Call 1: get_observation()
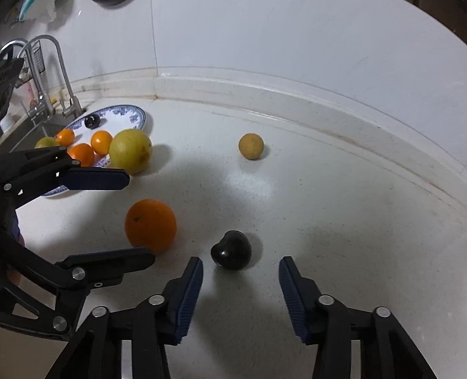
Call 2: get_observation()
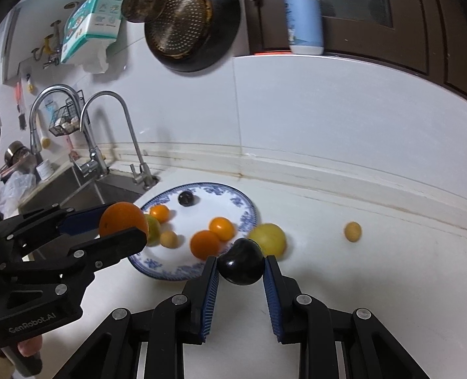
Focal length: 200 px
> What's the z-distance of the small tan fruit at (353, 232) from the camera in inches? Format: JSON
{"estimate_in": 9.6}
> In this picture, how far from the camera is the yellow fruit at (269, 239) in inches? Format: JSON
{"estimate_in": 9.0}
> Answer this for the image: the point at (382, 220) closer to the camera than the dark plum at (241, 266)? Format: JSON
{"estimate": false}
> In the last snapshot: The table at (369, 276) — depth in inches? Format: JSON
{"estimate_in": 7.8}
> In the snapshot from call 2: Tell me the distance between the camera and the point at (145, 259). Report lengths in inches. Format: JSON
{"estimate_in": 10.1}
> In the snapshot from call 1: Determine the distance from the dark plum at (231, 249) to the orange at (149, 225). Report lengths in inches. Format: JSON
{"estimate_in": 2.3}
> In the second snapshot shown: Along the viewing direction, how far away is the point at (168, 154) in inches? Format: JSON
{"estimate_in": 19.9}
